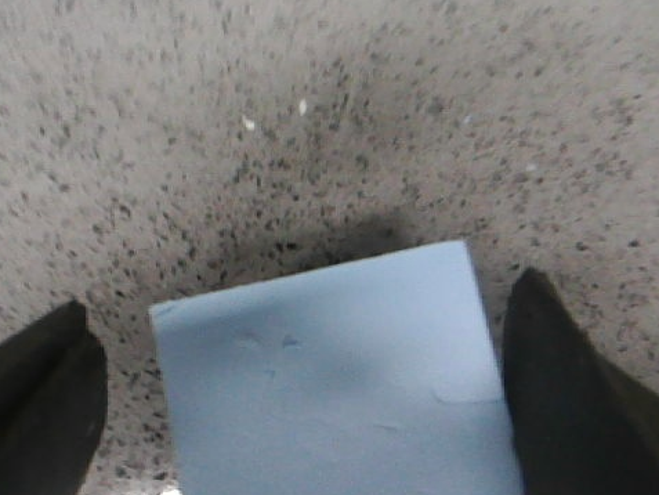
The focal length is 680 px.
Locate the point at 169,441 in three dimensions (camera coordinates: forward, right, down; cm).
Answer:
(17.6, -4.1, 4.9)

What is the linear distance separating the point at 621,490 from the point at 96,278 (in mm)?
139

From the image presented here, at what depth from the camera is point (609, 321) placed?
0.587ft

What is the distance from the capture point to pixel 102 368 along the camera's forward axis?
0.347ft

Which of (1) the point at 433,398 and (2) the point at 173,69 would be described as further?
(2) the point at 173,69

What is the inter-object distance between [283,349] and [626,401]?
5.7 centimetres

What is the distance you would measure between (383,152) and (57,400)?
0.12m

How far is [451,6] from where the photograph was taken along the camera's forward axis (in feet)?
0.62

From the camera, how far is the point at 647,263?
18.1 cm

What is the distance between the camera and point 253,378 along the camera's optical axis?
11.9cm

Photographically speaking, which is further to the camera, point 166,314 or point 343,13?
point 343,13

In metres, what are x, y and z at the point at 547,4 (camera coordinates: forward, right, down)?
(0.189, 0.062, -0.068)

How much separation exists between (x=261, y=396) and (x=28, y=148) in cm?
11.0

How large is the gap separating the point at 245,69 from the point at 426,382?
10.7 centimetres

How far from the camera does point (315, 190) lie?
0.18 meters

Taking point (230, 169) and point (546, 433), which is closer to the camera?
point (546, 433)

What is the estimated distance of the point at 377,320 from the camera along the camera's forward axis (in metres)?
0.12

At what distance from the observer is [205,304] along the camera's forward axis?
12.1 centimetres

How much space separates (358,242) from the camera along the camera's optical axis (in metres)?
0.18

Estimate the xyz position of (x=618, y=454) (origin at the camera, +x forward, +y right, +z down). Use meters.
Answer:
(0.082, 0.034, 0.024)

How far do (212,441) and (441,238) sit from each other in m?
0.09
